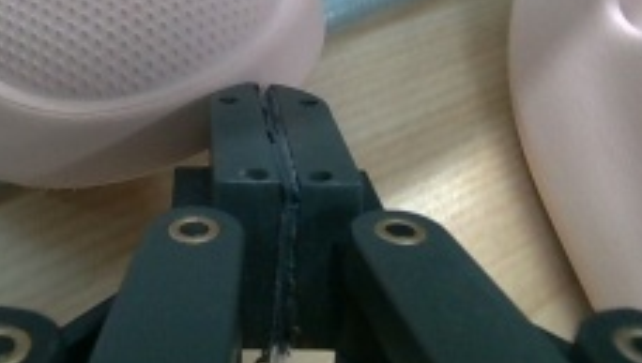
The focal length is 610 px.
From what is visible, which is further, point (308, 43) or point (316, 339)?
point (308, 43)

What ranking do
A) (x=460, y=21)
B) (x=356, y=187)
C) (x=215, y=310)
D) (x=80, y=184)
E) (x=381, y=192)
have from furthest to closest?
(x=460, y=21) → (x=381, y=192) → (x=80, y=184) → (x=356, y=187) → (x=215, y=310)

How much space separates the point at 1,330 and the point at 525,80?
0.412 ft

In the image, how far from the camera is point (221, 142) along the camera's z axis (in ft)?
0.29

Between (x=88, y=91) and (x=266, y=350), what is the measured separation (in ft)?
0.17

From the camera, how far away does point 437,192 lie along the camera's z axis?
0.485ft

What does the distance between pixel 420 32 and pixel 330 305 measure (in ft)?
0.32

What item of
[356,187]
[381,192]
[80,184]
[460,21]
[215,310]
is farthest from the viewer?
[460,21]

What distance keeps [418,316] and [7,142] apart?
77 millimetres

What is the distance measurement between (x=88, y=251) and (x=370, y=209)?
0.06m

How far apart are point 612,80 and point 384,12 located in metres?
0.06

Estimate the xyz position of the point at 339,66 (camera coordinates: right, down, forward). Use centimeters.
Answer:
(0.4, -2.9, 15.2)

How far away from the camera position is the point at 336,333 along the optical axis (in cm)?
8.7

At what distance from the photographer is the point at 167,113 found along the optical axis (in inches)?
3.74

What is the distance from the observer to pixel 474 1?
6.77 inches

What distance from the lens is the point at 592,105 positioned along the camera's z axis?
0.440ft

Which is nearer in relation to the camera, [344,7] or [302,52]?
[302,52]

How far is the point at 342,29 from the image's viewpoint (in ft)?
0.51

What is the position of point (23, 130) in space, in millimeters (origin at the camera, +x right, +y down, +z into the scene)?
(-52, -9, 99)

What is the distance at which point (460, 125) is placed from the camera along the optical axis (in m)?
0.16

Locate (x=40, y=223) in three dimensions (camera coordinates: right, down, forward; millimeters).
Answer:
(-57, 9, 119)

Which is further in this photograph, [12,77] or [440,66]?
[440,66]

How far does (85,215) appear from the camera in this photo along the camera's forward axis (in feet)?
0.40
